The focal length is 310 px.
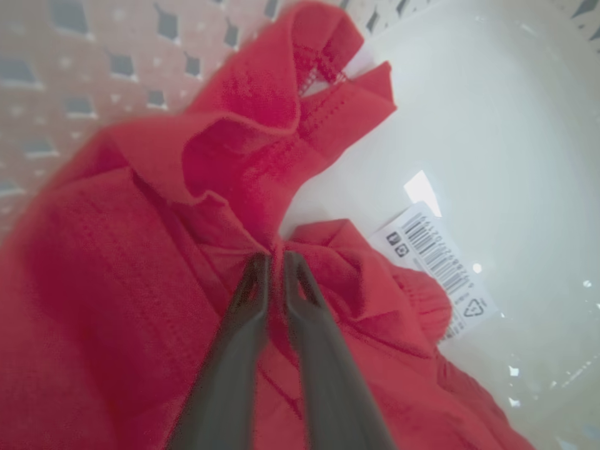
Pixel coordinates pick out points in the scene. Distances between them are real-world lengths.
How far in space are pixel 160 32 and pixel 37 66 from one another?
3.8 cm

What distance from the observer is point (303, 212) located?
17.3 cm

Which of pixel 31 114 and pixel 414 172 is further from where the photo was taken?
pixel 414 172

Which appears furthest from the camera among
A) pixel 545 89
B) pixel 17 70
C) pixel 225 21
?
pixel 545 89

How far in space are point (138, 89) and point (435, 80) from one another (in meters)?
0.15

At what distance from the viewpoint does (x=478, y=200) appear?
17.7 cm

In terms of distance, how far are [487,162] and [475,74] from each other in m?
0.05

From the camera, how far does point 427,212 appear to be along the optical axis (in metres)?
0.18

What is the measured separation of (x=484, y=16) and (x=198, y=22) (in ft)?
0.44

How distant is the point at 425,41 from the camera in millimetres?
164

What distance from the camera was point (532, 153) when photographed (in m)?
0.17

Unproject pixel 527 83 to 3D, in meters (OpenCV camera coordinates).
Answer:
(0.112, -0.069, 0.153)

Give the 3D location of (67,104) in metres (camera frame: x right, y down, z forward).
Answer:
(-0.072, -0.038, 0.090)

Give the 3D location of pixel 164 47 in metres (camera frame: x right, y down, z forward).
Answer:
(-0.045, -0.060, 0.101)

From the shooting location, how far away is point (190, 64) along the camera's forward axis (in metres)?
0.12

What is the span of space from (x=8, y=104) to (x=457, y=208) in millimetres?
198

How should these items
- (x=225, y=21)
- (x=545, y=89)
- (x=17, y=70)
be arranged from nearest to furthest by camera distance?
1. (x=17, y=70)
2. (x=225, y=21)
3. (x=545, y=89)

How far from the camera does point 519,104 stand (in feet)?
0.53

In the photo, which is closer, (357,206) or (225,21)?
(225,21)

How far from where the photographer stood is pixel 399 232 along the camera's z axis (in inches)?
7.04

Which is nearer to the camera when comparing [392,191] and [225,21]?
[225,21]

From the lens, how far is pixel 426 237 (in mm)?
178

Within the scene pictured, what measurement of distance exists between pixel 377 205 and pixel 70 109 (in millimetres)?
148
